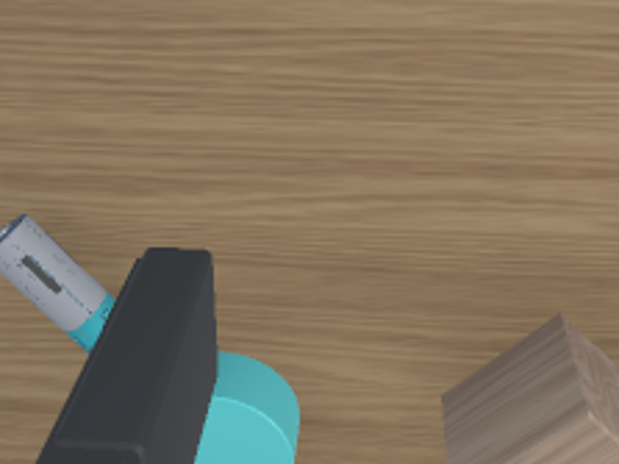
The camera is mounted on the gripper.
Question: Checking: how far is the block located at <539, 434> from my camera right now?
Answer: 25.3 centimeters

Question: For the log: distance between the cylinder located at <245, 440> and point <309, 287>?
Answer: 5.5 centimeters

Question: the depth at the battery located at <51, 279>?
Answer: 27.3 centimeters

